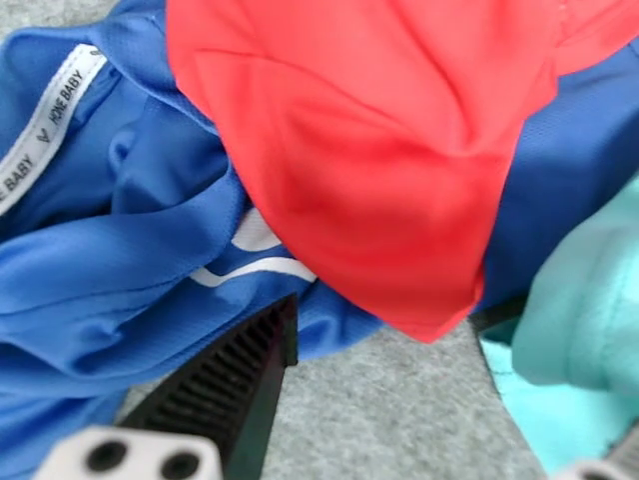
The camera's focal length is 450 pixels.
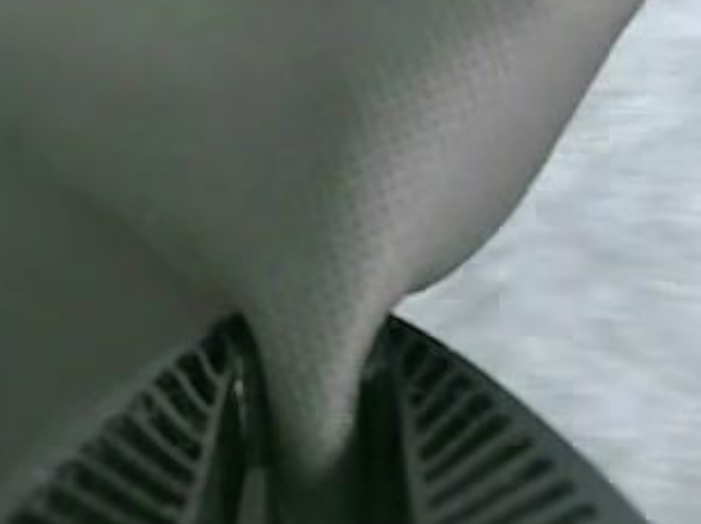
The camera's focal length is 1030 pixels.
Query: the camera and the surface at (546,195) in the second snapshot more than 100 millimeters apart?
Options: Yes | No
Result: Yes
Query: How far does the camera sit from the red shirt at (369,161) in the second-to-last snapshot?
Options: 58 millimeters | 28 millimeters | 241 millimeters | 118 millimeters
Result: 118 millimeters
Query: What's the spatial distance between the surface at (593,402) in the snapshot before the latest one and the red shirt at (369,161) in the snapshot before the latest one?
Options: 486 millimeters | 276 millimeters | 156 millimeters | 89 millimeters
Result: 89 millimeters
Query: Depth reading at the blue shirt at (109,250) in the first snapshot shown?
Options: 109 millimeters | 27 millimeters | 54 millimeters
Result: 109 millimeters
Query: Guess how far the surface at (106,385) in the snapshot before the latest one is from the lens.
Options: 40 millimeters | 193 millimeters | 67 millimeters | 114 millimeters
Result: 114 millimeters
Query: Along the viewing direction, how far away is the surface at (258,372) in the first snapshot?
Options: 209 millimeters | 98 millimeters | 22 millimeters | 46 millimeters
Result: 98 millimeters
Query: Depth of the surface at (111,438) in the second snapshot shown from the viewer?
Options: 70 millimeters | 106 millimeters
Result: 106 millimeters
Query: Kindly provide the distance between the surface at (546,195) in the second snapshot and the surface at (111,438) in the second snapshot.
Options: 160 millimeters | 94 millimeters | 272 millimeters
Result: 160 millimeters
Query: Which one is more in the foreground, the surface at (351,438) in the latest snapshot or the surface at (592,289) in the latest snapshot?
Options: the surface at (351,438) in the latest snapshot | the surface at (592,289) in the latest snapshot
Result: the surface at (351,438) in the latest snapshot
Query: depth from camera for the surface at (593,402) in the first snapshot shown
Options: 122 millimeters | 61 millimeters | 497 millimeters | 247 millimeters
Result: 122 millimeters
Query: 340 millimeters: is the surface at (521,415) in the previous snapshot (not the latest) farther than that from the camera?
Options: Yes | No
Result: No
